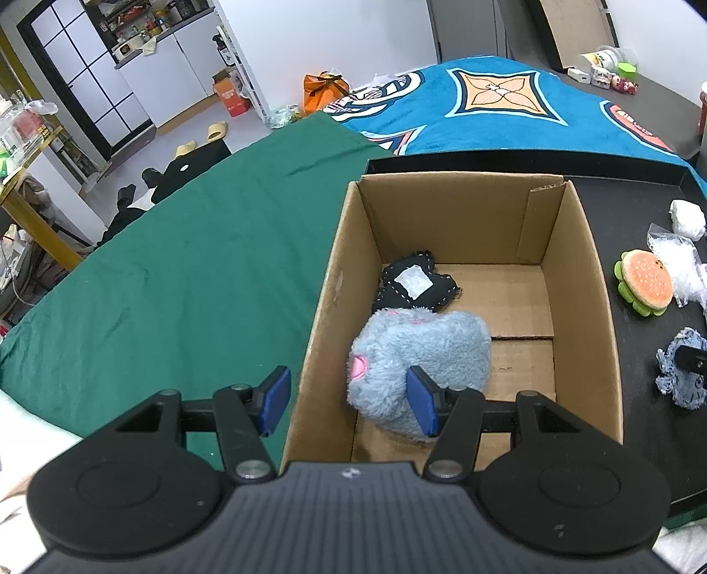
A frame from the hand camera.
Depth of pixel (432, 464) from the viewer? 2.4 inches
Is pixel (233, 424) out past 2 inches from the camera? yes
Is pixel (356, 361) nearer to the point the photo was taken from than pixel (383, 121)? yes
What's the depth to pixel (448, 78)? 18.1 inches
